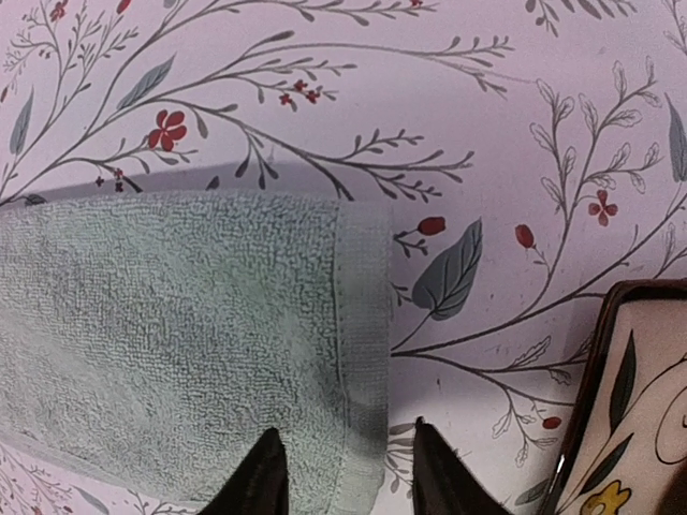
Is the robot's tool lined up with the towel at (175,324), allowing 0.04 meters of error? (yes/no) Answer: No.
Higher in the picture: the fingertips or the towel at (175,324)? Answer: The towel at (175,324).
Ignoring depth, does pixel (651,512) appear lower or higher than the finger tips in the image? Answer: Lower.
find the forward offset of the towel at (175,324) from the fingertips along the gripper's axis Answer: 26 millimeters.
